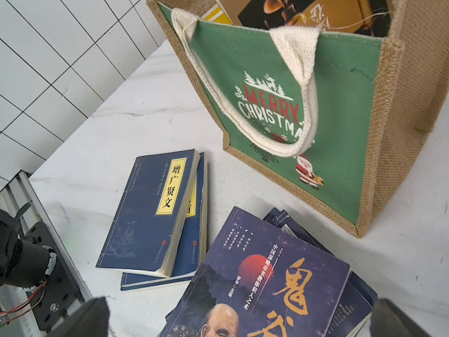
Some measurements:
The camera depth at the yellow title label @ (170, 189) is 16.6 inches.
The lateral shift required before the jaws line up with the yellow title label @ (170, 189) is 4.3 inches left.
